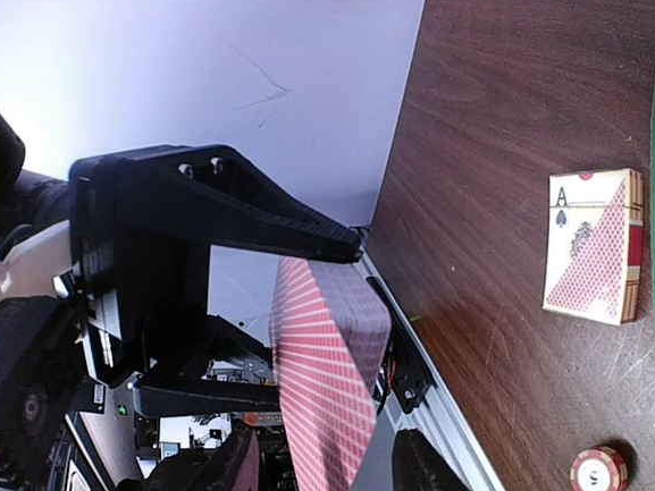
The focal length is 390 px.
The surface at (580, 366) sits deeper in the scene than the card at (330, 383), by 12.8 centimeters.
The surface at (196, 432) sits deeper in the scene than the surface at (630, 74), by 295.5 centimeters.
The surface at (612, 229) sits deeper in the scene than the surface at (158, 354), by 2.6 centimeters.
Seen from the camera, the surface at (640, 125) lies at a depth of 17.5 centimeters.
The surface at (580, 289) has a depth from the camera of 20.5 centimeters.
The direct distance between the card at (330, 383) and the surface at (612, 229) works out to 19.6 centimeters.
